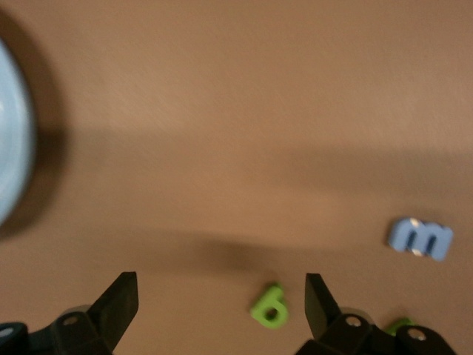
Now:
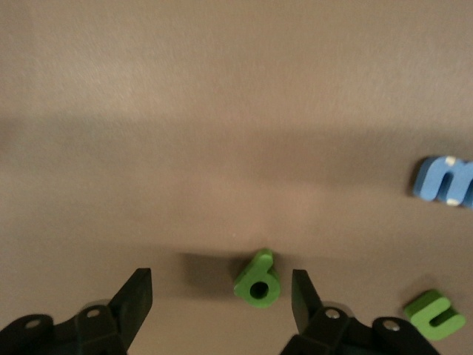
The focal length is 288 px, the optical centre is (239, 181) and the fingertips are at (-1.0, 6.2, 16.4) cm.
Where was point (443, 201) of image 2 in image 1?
[411, 252]
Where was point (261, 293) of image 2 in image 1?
[272, 317]
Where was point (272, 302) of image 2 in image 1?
[282, 324]
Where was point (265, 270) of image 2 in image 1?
[275, 298]
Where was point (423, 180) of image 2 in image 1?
[395, 234]
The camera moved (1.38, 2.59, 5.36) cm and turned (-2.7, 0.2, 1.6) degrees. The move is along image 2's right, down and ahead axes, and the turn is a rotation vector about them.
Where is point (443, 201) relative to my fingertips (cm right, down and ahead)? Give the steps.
In image 1: (411, 252)
Lens distortion: small
Without the rotation = (411, 252) rotated by (2.7, -0.2, -1.6) degrees = (410, 233)
Shift in x = 410 - 443 = -33 px
Pixels from centre = 410 - 239 = 171 px
Depth = (focal length · move right - pixels from centre · move ahead) / shift = (288 · 1.38 - 171 · 5.36) / (-33) = (397.44 - 916.56) / (-33) = -519.12 / (-33) = 15.7 cm
Right of the camera ≈ 11.3 cm
Down from the camera ≈ 1.2 cm
From the fingertips = (right, down, depth) - fingertips = (11.3, 1.2, 15.7) - (-1.0, 6.2, 16.4) = (12.3, -5.0, -0.7) cm
Between the fingers? no
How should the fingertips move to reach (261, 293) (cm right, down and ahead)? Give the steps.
In image 1: (272, 317)
Lens distortion: small
Without the rotation = (272, 317) rotated by (2.7, -0.2, -1.6) degrees = (274, 300)
Shift in x = 274 - 261 = 13 px
Pixels from centre = 274 - 239 = 35 px
Depth = (focal length · move right - pixels from centre · move ahead) / shift = (288 · 1.38 - 35 · 5.36) / 13 = (397.44 - 187.6) / 13 = 209.84 / 13 = 16.1 cm
Right of the camera = (x - centre x) · depth / focal length = (261 - 239) · 16.1 / 288 = 1.2 cm
Down from the camera = (y - centre y) · depth / focal length = (293 - 181) · 16.1 / 288 = 6.3 cm
From the fingertips = (right, down, depth) - fingertips = (1.2, 6.3, 16.1) - (-1.0, 6.2, 16.4) = (2.2, 0.1, -0.3) cm
Between the fingers? maybe
